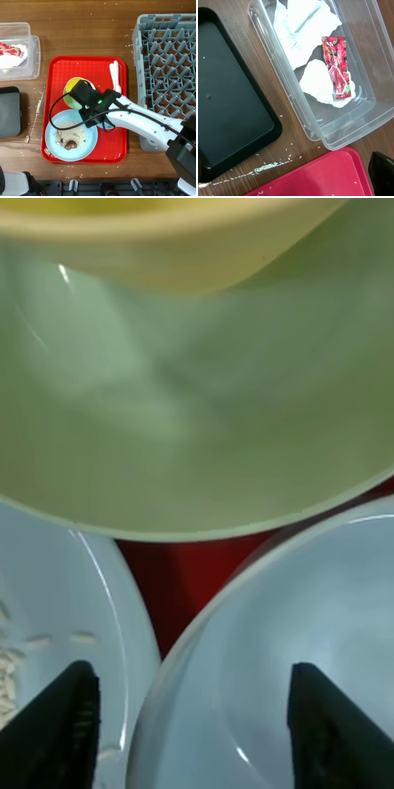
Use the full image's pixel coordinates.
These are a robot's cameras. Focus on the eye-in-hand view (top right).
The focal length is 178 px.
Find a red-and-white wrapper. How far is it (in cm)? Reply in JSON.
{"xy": [336, 65], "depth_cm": 37.4}
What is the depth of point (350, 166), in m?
0.423
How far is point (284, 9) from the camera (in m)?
0.345
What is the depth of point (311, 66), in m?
0.369
